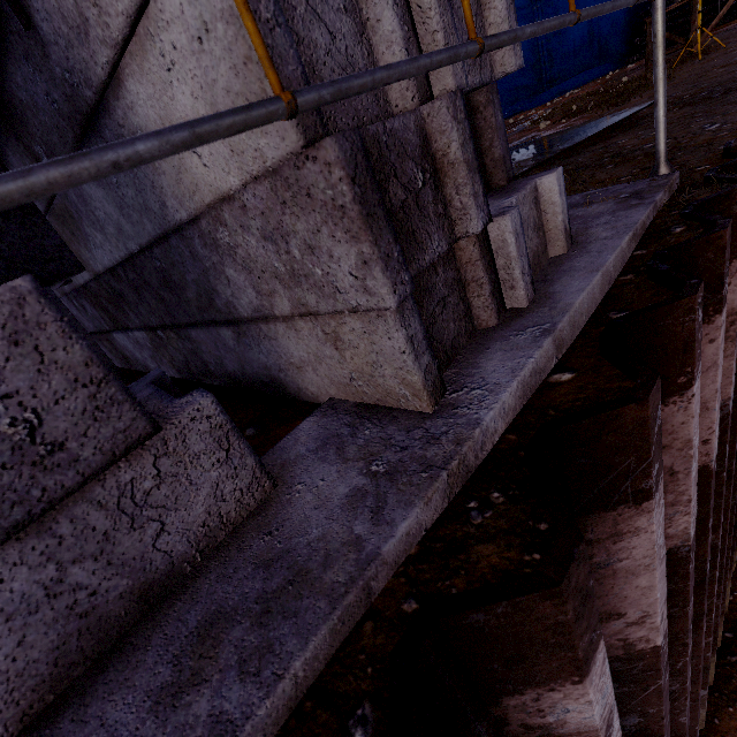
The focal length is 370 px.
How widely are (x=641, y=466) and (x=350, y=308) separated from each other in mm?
860

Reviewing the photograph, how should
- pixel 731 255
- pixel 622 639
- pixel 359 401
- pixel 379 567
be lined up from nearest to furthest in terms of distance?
pixel 379 567, pixel 359 401, pixel 622 639, pixel 731 255

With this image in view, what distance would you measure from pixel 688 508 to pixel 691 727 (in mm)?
3865

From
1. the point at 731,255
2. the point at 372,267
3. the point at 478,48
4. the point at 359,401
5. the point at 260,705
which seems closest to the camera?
the point at 260,705

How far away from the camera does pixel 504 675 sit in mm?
743

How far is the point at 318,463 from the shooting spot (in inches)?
41.7

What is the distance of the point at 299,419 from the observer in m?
1.39

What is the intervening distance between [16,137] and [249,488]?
1.92m

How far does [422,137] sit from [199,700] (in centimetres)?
134

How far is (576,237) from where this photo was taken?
5.61 ft

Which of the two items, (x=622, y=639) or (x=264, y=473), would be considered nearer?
(x=264, y=473)

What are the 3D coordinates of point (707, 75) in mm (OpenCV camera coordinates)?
(4238, -3663, 4605)

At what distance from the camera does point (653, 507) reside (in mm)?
1026

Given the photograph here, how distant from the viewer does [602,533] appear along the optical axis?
107cm

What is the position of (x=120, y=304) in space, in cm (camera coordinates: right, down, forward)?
(-157, -41, 234)

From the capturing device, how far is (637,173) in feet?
7.58

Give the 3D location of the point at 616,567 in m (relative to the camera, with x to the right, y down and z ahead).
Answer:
(0.77, 0.62, 1.15)

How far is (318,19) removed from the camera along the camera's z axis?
33.7 inches

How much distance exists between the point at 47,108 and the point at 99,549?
1487mm

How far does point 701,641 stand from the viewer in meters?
2.75

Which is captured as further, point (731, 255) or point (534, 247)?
point (731, 255)

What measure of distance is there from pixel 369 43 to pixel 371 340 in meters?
0.78
